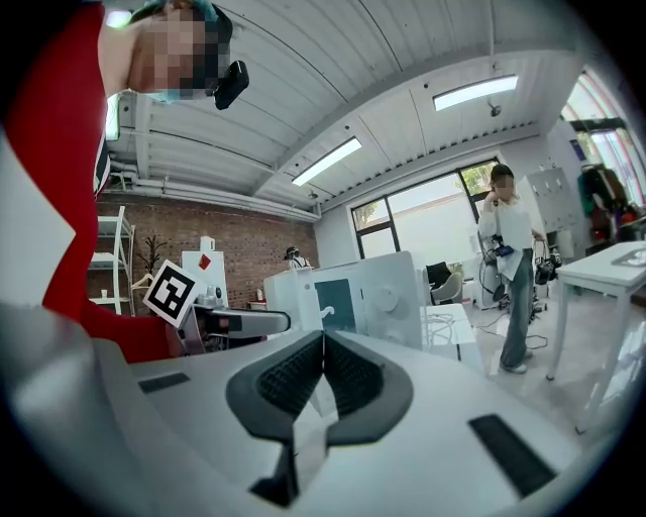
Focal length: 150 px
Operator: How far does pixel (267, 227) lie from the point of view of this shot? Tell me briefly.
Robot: The depth is 3.1 m.
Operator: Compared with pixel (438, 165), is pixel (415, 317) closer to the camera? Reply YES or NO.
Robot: YES.
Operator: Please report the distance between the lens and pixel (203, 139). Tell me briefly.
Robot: Somewhere near 1.4 m.
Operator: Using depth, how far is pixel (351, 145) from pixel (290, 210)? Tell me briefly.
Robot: Around 1.9 m.
